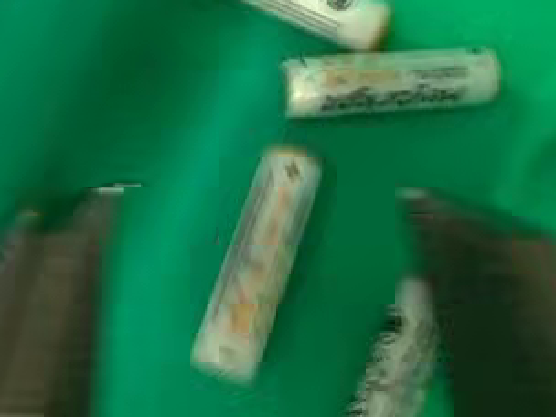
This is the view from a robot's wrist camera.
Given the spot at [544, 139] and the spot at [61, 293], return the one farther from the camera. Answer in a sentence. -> The spot at [544, 139] sits farther back.
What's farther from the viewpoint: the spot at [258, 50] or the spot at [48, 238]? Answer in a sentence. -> That's the spot at [258, 50].
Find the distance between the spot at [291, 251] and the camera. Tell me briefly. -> Maybe 17.4 cm.
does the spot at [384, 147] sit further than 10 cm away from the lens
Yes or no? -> yes
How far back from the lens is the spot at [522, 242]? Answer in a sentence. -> That's 8.4 cm.
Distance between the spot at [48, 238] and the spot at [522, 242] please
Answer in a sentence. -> I'd say 5.1 cm.
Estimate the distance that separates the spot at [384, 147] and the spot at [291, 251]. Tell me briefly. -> Roughly 3.7 cm.
